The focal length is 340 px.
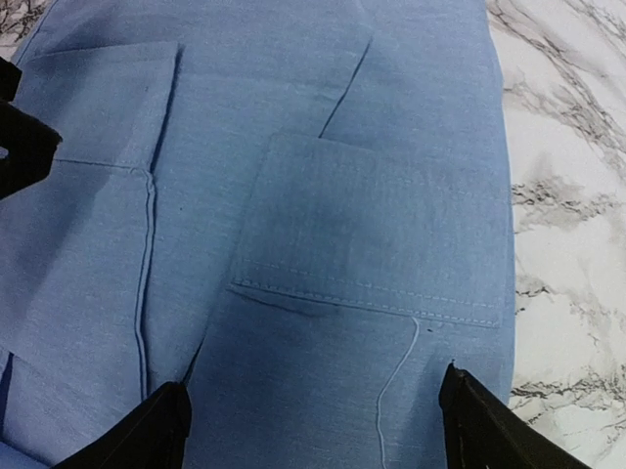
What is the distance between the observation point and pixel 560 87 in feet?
0.476

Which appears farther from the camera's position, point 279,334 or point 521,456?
point 279,334

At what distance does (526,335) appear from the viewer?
0.410ft

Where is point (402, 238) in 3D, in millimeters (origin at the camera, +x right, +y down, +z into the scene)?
(35, 2, 118)

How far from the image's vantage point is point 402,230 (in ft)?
0.388

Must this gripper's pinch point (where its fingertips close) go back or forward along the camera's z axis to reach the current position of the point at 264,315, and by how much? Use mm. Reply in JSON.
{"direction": "forward", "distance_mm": 19}

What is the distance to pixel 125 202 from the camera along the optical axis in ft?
0.390

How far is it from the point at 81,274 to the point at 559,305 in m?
0.213

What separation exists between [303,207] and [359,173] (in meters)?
0.025

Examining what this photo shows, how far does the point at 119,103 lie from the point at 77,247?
0.065m

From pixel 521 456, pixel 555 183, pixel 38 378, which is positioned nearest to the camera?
pixel 521 456

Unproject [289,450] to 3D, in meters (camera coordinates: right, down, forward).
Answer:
(-0.006, 0.077, 0.101)

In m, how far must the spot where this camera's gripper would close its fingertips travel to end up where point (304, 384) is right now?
0.013

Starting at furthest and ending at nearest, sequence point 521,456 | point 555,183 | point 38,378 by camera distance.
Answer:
point 555,183
point 38,378
point 521,456

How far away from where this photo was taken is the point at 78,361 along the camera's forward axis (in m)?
0.108

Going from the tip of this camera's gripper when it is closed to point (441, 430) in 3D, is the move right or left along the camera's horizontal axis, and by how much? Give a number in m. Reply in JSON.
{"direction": "right", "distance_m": 0.049}

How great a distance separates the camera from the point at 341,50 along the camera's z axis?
13.3 centimetres

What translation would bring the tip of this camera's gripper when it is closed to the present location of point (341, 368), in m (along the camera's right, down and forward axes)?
(0.011, -0.005, 0.014)

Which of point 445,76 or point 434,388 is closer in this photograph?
point 434,388

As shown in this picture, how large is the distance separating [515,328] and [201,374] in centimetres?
13.1

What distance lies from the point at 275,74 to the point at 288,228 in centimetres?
6.6

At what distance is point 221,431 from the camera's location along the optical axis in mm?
103

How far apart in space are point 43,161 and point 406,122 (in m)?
0.131

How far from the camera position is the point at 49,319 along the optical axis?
0.110m

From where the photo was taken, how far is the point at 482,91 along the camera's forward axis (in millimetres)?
132

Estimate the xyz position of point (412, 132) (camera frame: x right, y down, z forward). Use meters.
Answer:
(0.043, -0.040, 0.127)
